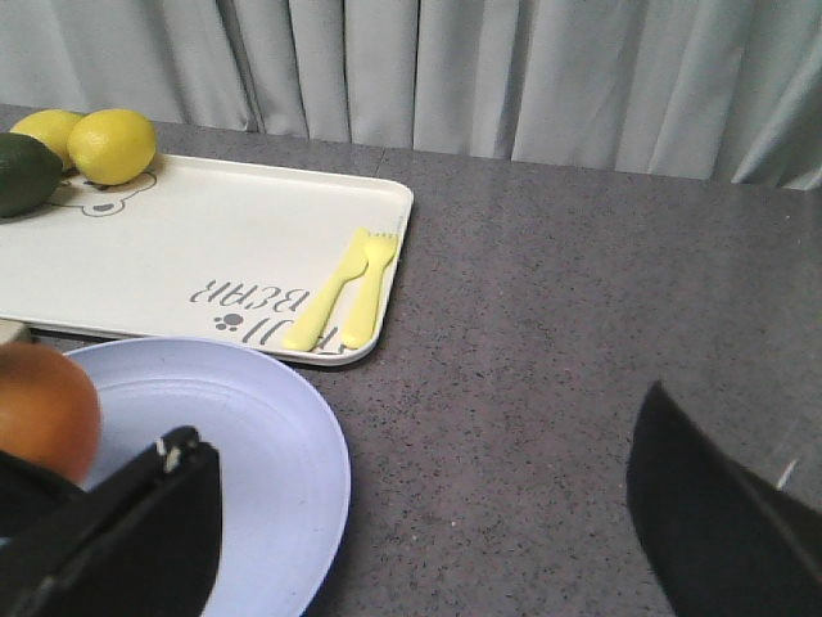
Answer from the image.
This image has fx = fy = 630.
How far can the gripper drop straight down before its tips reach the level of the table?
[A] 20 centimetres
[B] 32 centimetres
[A] 20 centimetres
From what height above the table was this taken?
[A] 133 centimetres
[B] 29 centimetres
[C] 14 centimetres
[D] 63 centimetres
[B] 29 centimetres
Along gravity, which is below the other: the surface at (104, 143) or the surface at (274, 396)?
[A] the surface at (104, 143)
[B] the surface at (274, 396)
[B] the surface at (274, 396)
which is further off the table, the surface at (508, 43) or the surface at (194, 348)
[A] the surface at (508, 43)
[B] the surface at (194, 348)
[A] the surface at (508, 43)
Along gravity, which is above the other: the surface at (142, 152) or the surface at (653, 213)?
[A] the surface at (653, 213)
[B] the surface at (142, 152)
[B] the surface at (142, 152)
